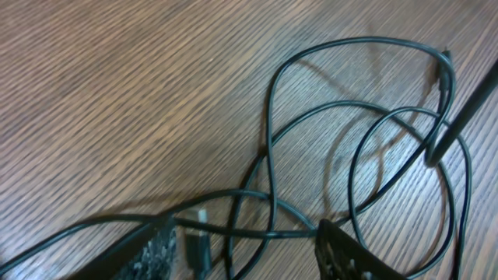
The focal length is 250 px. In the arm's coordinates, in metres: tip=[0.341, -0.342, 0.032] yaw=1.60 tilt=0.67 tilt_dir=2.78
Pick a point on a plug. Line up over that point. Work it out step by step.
Plug: at (198, 240)
Going straight down, the gripper lands at: (224, 214)
Gap right in the image ≈ -0.013 m
Gap up in the image ≈ -0.013 m
Image right, in the arm's axes = (cos(yaw), sin(yaw)) = (cos(1.60), sin(1.60)) = (-0.029, 1.000)
Image up, in the arm's axes = (-sin(yaw), cos(yaw)) = (-1.000, -0.029)
Move = gap right × image right + gap up × image up = -0.013 × (-0.029, 1.000) + (-0.013) × (-1.000, -0.029) = (0.013, -0.013) m
Goal = tip + move = (0.341, -0.342) + (0.013, -0.013) = (0.354, -0.355) m
Length of the move = √(0.013² + (-0.013)²) = 0.018 m
Lined up before the move (within 0.02 m)? 0.018 < 0.02, so yes
